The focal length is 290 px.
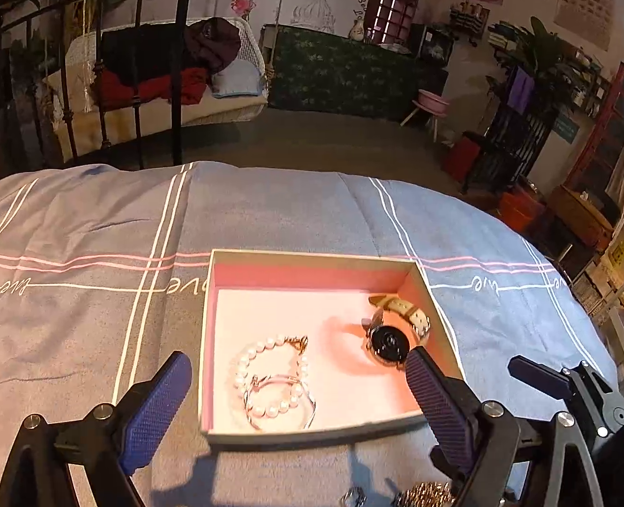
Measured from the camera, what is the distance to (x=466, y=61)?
89.16 inches

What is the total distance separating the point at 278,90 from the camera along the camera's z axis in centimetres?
208.9

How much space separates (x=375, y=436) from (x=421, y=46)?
3.295 meters

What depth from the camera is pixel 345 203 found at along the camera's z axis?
0.416m

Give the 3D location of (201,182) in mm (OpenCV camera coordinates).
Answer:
(-154, -102, 379)

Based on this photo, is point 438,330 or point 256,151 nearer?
point 438,330

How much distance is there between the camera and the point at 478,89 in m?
2.249

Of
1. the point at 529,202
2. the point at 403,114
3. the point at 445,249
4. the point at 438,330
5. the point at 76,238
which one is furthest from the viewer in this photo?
the point at 403,114

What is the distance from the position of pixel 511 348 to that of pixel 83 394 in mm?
457

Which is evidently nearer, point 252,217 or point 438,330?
point 438,330

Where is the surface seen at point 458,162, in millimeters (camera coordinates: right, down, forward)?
(1084, -679, 1873)

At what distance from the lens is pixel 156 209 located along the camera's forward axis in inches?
13.23

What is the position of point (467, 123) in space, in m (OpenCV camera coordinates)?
(1.610, -1.364, 2.473)

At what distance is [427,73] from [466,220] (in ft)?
9.282

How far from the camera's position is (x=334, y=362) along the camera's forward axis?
0.782 feet

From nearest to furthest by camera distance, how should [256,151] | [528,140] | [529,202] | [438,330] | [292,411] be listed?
1. [292,411]
2. [438,330]
3. [256,151]
4. [529,202]
5. [528,140]

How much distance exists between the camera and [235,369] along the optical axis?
0.212 metres

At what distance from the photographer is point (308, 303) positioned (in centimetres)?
27.6

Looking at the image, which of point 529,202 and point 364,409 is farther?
point 529,202

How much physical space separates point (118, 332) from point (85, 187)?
0.921 ft

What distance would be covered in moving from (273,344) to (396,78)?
2.898 meters

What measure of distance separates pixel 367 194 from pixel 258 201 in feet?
0.566

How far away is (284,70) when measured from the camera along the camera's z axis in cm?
198.4
